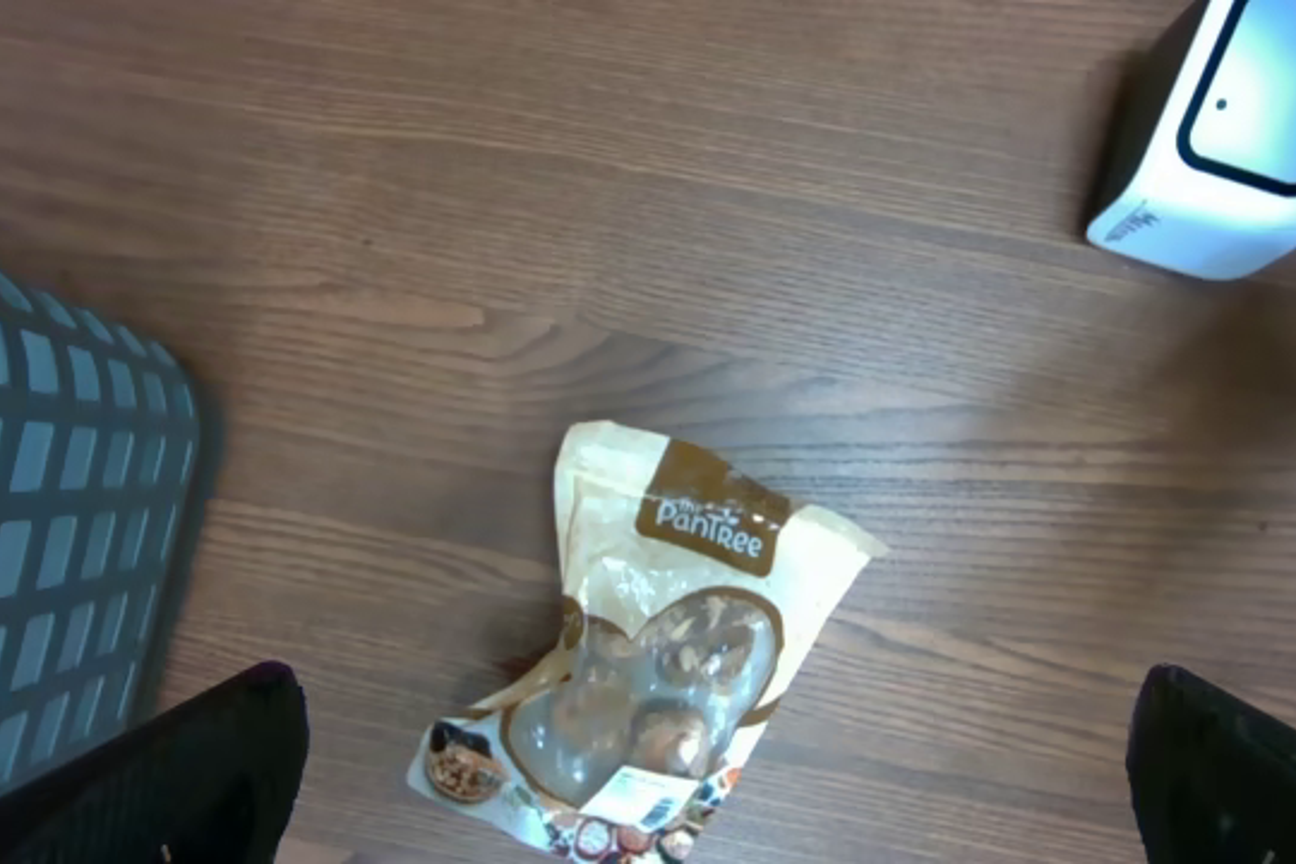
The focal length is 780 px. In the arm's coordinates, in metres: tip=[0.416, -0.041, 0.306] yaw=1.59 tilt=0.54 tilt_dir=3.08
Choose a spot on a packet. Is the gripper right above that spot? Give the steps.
Packet: pixel (594, 759)
Going straight down, the gripper lands at: (675, 556)
Offset right in the image: about -0.034 m
Offset up in the image: about -0.087 m
Image right, in the arm's axes = (cos(yaw), sin(yaw)) = (cos(1.59), sin(1.59)) = (-0.019, 1.000)
Image up, in the arm's axes = (-sin(yaw), cos(yaw)) = (-1.000, -0.019)
Move = offset right * image right + offset up * image up = -0.034 * (-0.019, 1.000) + (-0.087) * (-1.000, -0.019) = (0.088, -0.032) m
New position = tip + move = (0.416, -0.041) + (0.088, -0.032) = (0.504, -0.073) m
Length of the move = sqrt(0.088^2 + (-0.032)^2) = 0.094 m
Lined up (within 0.02 m)? 0.094 >= 0.02, so no
